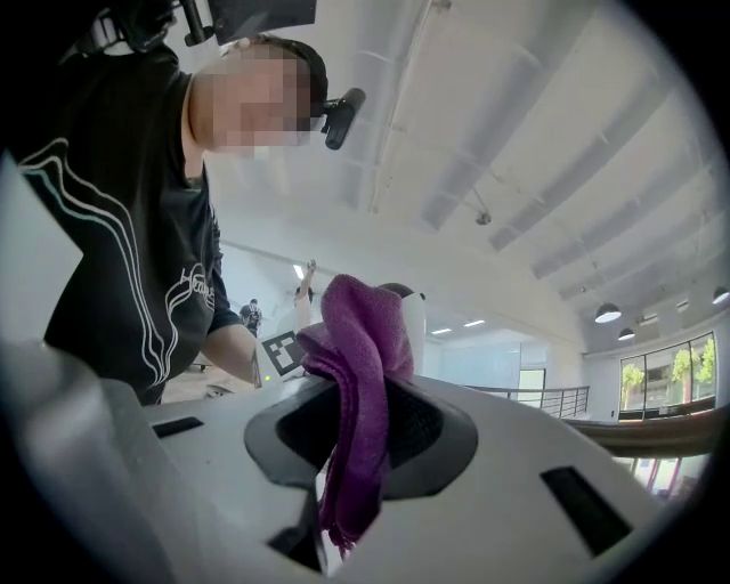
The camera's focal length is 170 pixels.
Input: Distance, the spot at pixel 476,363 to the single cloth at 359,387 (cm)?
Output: 644
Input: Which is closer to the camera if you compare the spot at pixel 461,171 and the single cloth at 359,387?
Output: single cloth at 359,387
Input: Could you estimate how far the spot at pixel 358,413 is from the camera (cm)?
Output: 8
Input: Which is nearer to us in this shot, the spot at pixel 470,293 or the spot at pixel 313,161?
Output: spot at pixel 313,161
